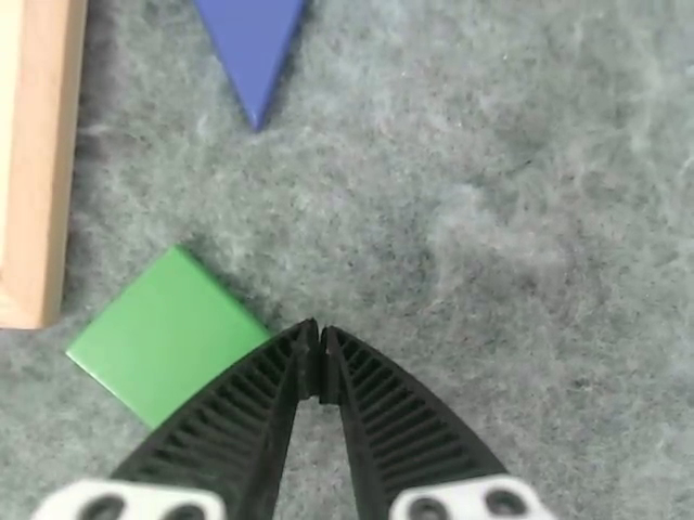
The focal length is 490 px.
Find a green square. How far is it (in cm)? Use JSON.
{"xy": [164, 337], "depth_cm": 11.4}
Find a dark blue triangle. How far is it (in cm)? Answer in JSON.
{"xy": [252, 37], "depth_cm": 11.6}
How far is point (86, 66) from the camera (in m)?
0.12
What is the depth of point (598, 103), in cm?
13.4
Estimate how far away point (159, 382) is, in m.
0.11
